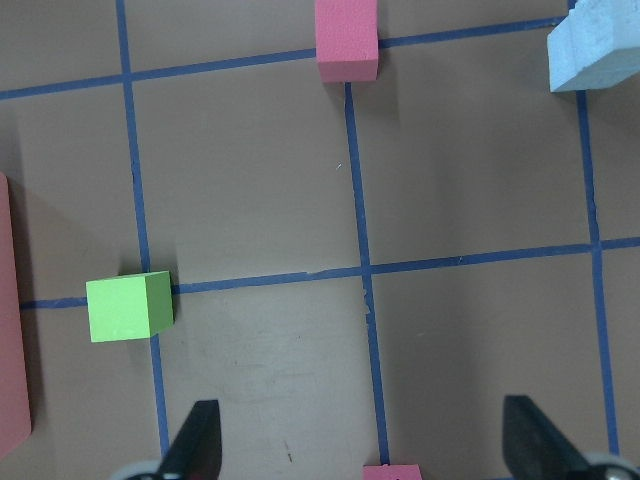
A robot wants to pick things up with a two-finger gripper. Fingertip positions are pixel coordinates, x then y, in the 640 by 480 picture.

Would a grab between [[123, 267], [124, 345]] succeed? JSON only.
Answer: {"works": true}

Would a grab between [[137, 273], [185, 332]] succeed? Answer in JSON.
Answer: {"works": false, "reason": "finger_hits_object"}

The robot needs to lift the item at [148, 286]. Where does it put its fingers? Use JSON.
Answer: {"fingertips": [[104, 272], [151, 341]]}

